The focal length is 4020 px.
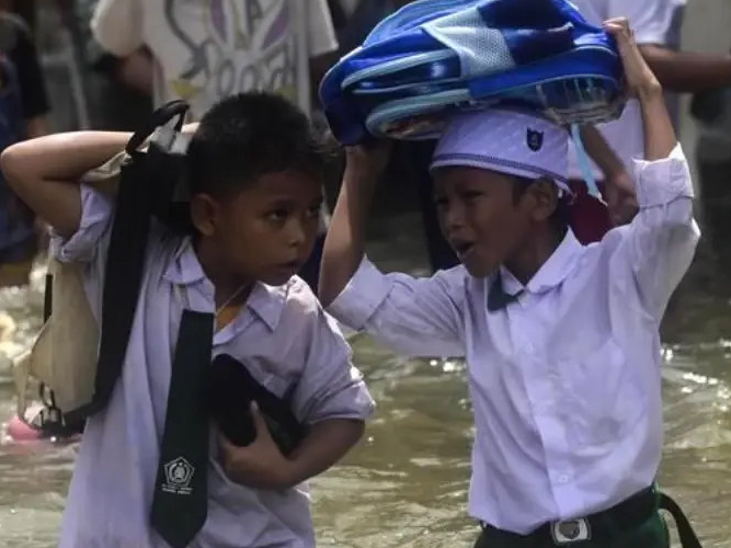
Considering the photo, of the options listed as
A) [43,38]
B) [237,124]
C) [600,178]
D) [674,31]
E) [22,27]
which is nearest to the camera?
[237,124]

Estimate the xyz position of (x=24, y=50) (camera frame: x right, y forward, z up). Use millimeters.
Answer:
(-1264, 14936, 827)

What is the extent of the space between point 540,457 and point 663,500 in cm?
49

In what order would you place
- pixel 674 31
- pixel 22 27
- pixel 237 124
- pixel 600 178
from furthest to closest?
pixel 22 27, pixel 674 31, pixel 600 178, pixel 237 124

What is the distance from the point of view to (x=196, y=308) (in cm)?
744

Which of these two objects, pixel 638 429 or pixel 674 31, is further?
pixel 674 31

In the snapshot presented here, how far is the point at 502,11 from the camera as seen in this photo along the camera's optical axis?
7.39 metres

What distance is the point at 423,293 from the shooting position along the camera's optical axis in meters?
7.94

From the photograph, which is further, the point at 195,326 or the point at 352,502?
the point at 352,502

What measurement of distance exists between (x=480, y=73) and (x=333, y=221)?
828 mm

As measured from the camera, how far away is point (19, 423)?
12.7 m

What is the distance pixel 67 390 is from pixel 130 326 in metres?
0.17

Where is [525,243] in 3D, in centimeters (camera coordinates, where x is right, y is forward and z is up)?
(31, 773, 6)

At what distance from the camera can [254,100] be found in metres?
7.38

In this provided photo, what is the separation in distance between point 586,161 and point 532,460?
61 cm

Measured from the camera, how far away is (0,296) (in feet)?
57.7

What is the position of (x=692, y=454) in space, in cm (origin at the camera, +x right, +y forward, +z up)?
(95, 1168, -52)

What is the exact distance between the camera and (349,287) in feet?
26.0

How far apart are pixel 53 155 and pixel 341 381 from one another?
791 mm

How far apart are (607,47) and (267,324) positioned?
2.69 ft

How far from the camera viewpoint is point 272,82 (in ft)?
41.9

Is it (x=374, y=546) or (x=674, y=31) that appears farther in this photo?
(x=674, y=31)

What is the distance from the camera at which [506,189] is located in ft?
24.9
